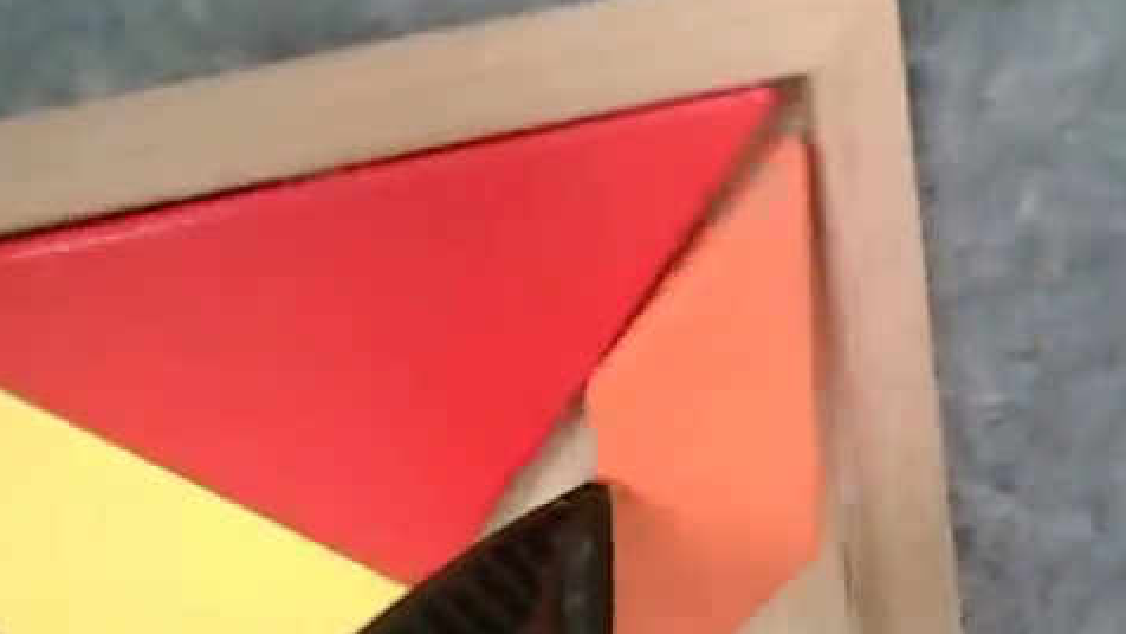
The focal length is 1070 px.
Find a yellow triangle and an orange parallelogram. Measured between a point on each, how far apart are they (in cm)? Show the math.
Yellow triangle: at (131, 592), depth ≈ 13.4 cm
Orange parallelogram: at (725, 448), depth ≈ 13.4 cm
Offset across the image ≈ 7.6 cm
Depth offset = 13.4 - 13.4 = 0.0 cm
Straight-line distance = √(offset across the image² + depth offset²) = √(7.6² + 0.0²) = 7.6 cm
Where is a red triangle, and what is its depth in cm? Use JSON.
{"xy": [346, 303], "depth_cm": 12.2}
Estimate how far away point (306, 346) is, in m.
0.123
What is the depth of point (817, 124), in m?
0.122
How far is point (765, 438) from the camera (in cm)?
13.4
